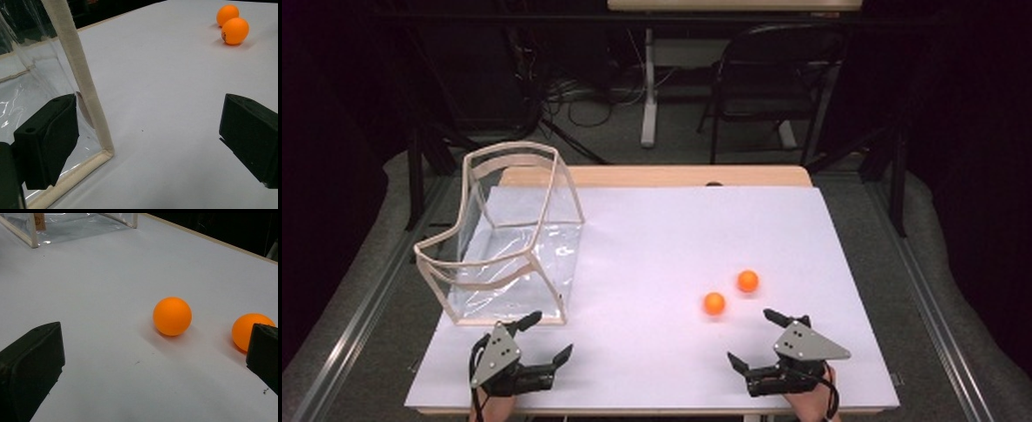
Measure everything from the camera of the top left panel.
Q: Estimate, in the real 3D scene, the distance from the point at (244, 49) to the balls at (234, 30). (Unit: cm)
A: 3.6 cm
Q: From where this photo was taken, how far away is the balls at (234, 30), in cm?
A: 29.6 cm
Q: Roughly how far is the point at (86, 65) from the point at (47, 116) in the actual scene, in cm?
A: 5.5 cm
